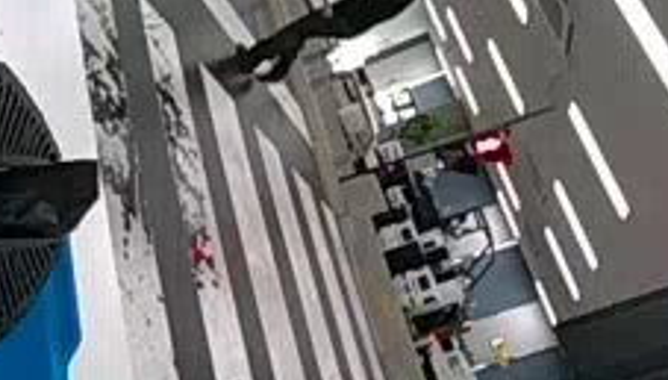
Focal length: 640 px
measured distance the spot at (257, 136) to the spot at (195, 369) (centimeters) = 257
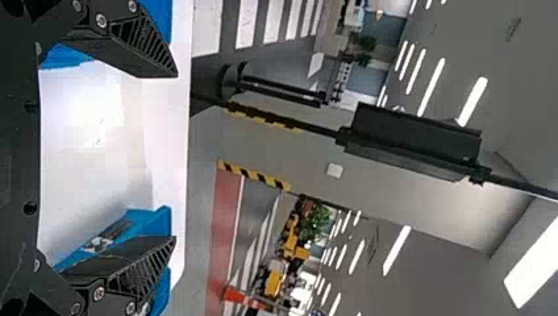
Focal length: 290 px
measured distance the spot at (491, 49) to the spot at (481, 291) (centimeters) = 308
